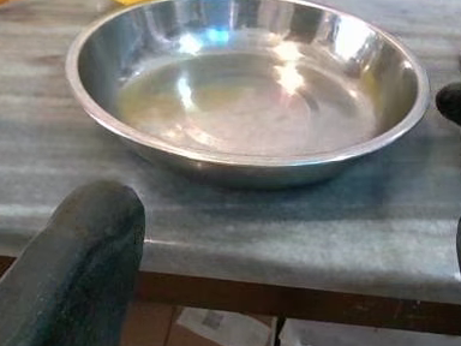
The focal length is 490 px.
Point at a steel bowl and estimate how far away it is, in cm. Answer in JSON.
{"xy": [256, 90], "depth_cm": 25.2}
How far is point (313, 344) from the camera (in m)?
0.688
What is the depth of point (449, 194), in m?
0.211
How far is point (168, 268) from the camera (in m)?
0.181
